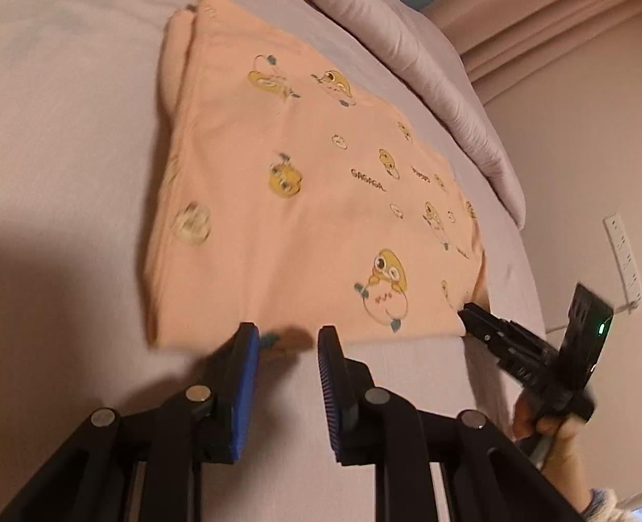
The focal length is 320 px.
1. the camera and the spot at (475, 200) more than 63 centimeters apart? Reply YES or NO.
NO
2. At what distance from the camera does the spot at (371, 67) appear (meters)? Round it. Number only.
0.36
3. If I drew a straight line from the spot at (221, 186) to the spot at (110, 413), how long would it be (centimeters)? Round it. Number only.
9
